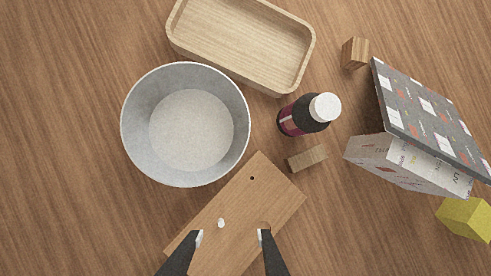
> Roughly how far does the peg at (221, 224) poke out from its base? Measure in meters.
0.012
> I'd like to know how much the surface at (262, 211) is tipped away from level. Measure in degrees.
0
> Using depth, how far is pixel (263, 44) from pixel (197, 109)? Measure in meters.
0.136
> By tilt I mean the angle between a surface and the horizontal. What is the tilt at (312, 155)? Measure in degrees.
0
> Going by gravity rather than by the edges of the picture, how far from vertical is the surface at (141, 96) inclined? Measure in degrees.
7
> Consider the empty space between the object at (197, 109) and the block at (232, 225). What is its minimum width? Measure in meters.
0.015
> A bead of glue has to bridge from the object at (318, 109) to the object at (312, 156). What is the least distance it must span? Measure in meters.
0.022
